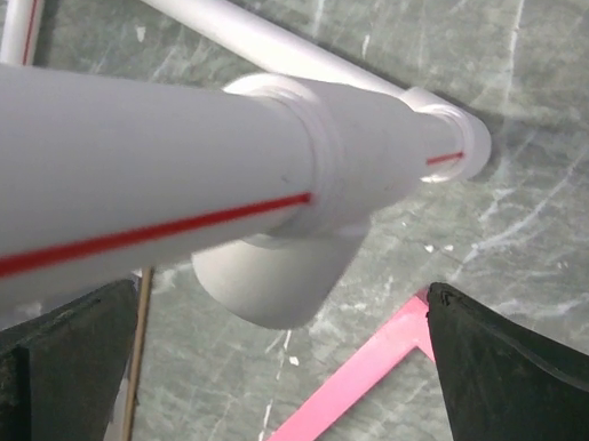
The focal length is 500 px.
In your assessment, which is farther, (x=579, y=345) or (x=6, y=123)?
(x=579, y=345)

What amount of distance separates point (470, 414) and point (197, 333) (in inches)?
11.41

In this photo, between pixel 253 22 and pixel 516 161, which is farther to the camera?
pixel 253 22

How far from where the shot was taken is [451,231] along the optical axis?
262mm

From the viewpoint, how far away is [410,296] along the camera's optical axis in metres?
0.279

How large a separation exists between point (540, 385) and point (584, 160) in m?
0.183

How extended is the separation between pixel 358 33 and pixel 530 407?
236 millimetres

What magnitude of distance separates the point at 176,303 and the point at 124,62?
0.188m

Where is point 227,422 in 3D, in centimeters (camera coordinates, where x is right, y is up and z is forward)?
(-5.1, -15.1, 36.8)

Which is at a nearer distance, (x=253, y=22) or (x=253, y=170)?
(x=253, y=170)

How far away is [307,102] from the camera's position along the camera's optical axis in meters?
0.114

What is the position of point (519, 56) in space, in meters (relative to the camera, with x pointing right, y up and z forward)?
(0.107, 0.078, 0.234)

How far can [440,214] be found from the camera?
0.264 m

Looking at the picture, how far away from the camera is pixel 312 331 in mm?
317

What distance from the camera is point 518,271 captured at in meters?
0.246

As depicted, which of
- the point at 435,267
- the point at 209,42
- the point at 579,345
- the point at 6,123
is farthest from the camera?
the point at 209,42

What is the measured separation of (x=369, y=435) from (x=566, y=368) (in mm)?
249

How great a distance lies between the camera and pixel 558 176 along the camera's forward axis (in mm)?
232

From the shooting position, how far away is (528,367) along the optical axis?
0.082m

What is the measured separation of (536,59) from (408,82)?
6.2 centimetres

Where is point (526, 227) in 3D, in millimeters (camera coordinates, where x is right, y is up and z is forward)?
(114, -4, 242)

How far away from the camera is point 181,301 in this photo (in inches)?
14.88

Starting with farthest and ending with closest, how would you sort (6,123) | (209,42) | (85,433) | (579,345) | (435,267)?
(209,42) > (435,267) > (579,345) > (85,433) > (6,123)
